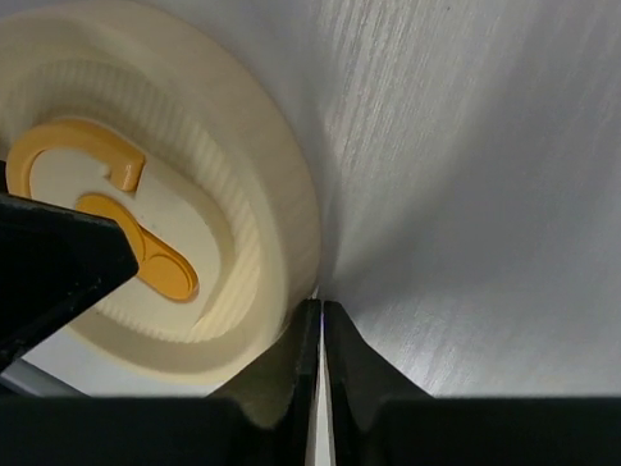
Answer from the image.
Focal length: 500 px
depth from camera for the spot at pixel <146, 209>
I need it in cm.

13 cm.

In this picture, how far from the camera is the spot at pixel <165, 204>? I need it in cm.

13 cm.

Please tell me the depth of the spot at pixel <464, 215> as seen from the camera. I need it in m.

0.12 m.

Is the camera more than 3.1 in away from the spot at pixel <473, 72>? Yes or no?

Yes.

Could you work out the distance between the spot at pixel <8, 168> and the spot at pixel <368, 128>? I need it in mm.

104 mm.

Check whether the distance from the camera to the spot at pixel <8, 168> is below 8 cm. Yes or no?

No.

